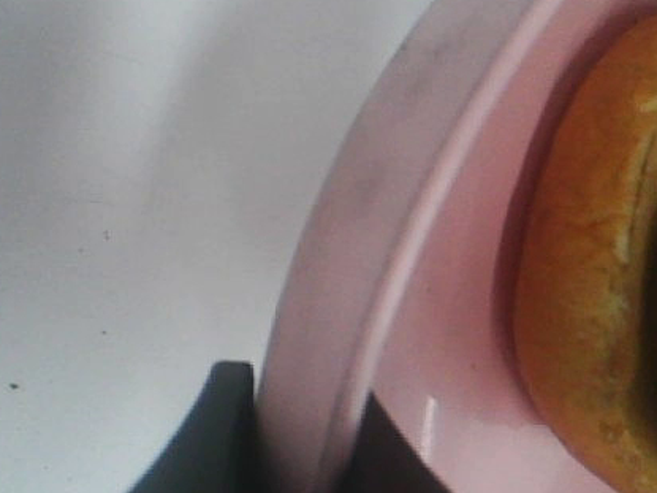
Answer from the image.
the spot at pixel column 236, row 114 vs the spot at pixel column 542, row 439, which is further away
The spot at pixel column 236, row 114
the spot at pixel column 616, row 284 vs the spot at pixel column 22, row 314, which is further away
The spot at pixel column 22, row 314
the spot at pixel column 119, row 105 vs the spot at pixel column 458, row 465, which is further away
The spot at pixel column 119, row 105
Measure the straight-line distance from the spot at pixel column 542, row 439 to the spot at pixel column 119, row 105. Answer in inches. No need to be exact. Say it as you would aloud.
Five inches
